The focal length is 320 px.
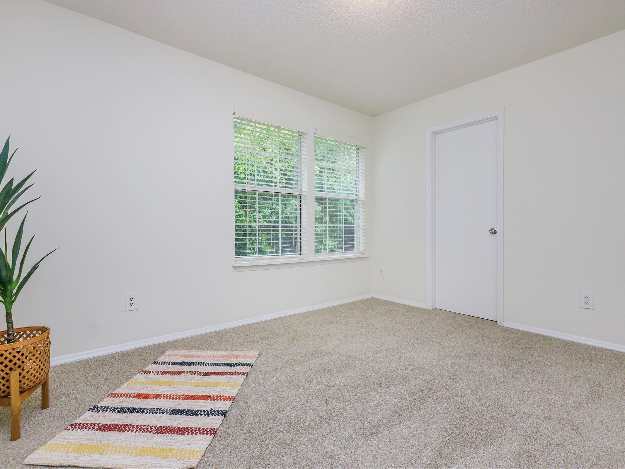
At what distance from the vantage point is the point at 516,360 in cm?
230

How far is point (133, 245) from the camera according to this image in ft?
8.17

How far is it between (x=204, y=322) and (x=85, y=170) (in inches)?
60.8

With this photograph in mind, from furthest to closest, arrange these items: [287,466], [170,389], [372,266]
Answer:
[372,266]
[170,389]
[287,466]

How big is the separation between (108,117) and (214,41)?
1.03 meters

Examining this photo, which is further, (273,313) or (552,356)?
(273,313)

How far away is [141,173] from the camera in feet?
8.30

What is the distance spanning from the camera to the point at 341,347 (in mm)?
2535

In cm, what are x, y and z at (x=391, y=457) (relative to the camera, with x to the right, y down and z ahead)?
(32, 90, 130)

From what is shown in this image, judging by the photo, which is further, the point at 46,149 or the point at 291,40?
the point at 291,40

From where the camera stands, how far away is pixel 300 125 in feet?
11.7

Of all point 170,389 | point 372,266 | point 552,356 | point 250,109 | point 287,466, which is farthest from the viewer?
point 372,266

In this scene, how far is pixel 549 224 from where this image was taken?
9.40 feet

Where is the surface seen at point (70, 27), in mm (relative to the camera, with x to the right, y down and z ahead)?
(-1702, -1453, 2221)

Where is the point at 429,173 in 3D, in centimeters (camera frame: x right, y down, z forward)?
(136, -70, 374)

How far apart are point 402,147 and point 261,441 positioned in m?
3.59

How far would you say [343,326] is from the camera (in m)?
3.08

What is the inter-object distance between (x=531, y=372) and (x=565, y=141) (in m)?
1.96

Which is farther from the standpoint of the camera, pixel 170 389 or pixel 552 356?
pixel 552 356

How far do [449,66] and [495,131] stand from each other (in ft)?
2.60

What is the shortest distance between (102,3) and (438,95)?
3229mm

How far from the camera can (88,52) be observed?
7.52 ft

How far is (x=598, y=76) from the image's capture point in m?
2.59
